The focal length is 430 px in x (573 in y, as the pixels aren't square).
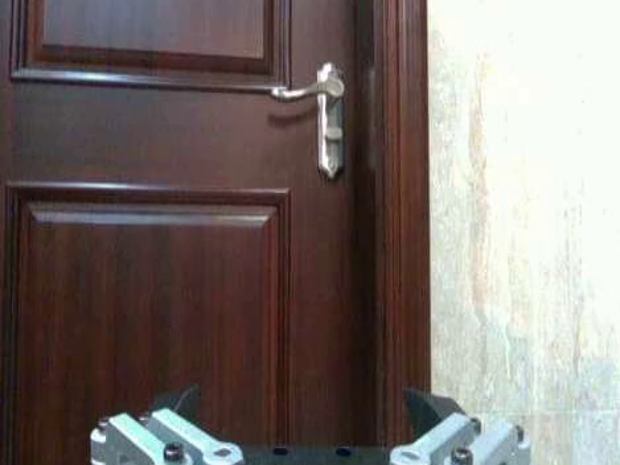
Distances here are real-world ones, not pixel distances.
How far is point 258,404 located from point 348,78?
0.451 m

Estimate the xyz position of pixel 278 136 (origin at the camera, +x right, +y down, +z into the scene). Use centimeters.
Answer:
(-5.5, -12.3, 74.7)

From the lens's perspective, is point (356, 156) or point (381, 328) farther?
point (356, 156)

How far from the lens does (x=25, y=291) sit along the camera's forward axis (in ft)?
2.155

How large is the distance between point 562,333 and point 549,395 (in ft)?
0.250

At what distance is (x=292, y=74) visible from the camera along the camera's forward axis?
2.498 ft

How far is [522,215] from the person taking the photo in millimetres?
702

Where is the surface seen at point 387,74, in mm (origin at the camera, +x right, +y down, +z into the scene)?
(118, -179, 672)

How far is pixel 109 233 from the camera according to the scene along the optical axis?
68.7 centimetres

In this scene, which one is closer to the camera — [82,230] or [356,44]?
[82,230]

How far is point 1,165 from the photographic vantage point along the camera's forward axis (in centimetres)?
66.1

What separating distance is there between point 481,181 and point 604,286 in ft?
0.784

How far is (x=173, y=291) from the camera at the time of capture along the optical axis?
0.701 m

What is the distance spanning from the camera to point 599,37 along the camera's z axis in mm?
752

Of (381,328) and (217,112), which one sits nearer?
(381,328)

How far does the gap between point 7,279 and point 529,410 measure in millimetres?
833

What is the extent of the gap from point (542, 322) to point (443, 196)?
0.711ft

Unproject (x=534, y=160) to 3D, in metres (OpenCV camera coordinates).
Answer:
(0.356, -0.085, 0.713)

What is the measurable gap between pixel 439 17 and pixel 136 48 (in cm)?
49.4

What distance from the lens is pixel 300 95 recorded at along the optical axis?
748 mm

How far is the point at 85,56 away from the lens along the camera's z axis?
0.698 metres
